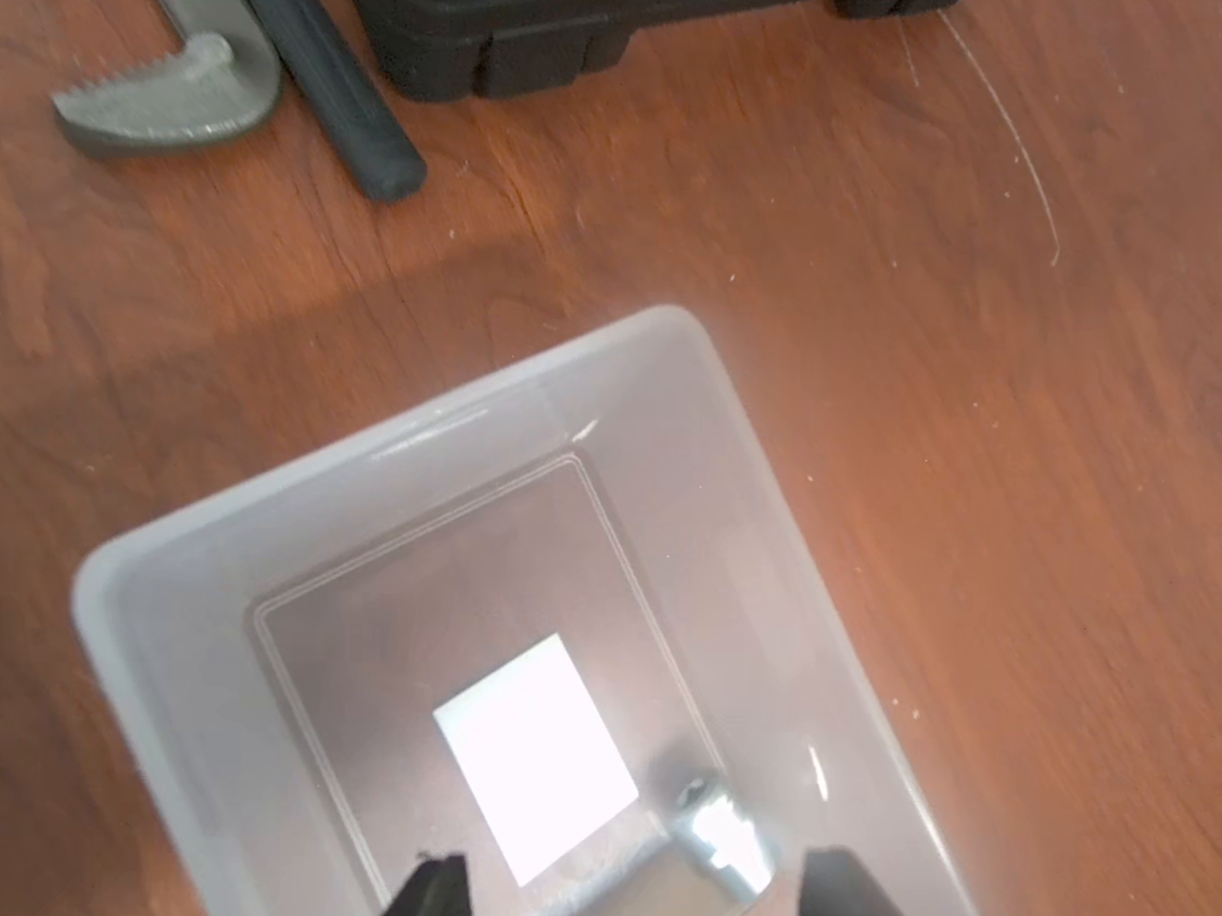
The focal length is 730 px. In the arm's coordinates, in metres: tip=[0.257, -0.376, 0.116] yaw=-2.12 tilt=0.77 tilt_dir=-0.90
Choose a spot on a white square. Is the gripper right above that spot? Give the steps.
White square: pixel (532, 753)
Spot straight below the gripper: (522, 765)
Gap right in the picture ≈ 0.003 m
Gap up in the picture ≈ 0.003 m
Picture right, in the arm's axes = (cos(yaw), sin(yaw)) = (cos(-2.12), sin(-2.12)) = (-0.522, -0.853)
Picture up, in the arm's axes = (-sin(yaw), cos(yaw)) = (0.853, -0.522)
Move = gap right · picture right + gap up · picture up = 0.003 · (-0.522, -0.853) + 0.003 · (0.853, -0.522) = (0.001, -0.004) m
Target = tip + move = (0.257, -0.376) + (0.001, -0.004) = (0.258, -0.380) m
Distance to move = √(0.001² + (-0.004)²) = 0.004 m
Lined up (within 0.02 m)? 0.004 < 0.02, so yes
